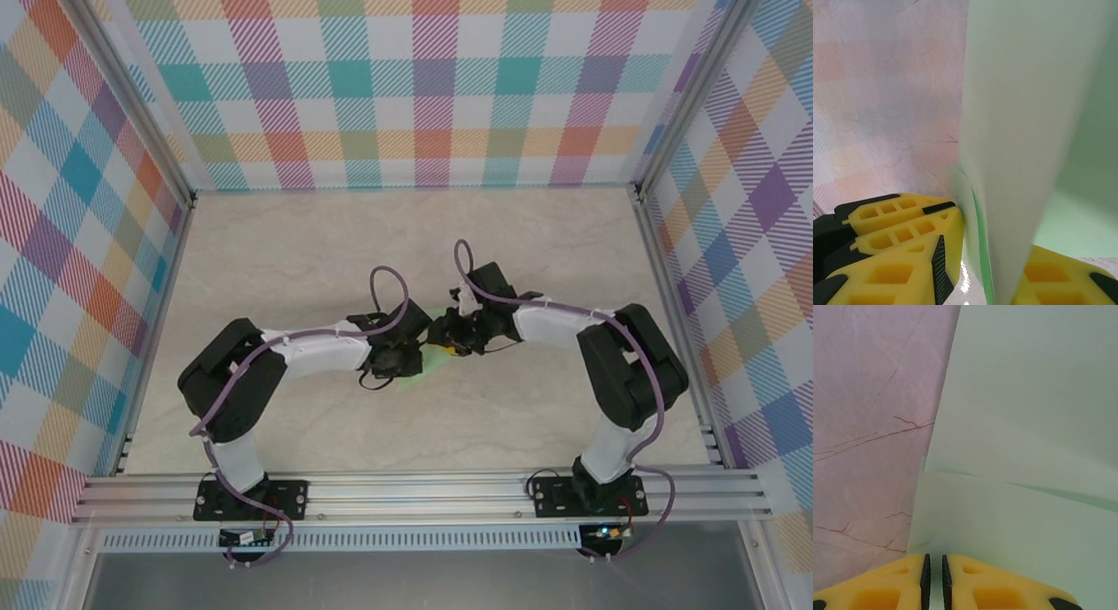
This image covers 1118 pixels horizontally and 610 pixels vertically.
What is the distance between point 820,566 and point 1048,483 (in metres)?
0.08

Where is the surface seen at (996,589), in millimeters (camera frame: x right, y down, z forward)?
(7, 32, 70)

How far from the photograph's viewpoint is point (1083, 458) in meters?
0.11

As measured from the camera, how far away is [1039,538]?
4.24 inches

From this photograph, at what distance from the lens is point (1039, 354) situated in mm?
97

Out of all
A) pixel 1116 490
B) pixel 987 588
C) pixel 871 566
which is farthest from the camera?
pixel 1116 490

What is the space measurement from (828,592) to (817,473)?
0.112ft

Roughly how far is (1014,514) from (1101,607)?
0.06m

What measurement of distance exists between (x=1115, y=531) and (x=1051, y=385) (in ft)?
0.21

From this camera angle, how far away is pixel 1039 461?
10.3 cm

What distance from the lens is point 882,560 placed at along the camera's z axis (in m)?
0.09

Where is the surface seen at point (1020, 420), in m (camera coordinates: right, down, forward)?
(0.018, -0.012, 0.098)

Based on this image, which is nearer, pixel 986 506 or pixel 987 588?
pixel 987 588

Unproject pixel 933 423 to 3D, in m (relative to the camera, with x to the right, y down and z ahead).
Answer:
(-0.010, -0.010, 0.089)

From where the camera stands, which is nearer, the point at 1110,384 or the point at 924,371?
the point at 924,371

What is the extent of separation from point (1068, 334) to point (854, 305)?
68 millimetres

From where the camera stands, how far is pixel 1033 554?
108mm

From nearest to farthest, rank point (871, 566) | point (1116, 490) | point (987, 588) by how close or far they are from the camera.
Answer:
1. point (987, 588)
2. point (871, 566)
3. point (1116, 490)

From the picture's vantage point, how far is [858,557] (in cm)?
8.8

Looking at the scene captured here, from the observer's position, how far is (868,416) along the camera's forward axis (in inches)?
3.25

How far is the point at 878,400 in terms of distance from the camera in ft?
0.27

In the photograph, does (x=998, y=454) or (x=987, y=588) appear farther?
(x=998, y=454)

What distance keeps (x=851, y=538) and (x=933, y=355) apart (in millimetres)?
61
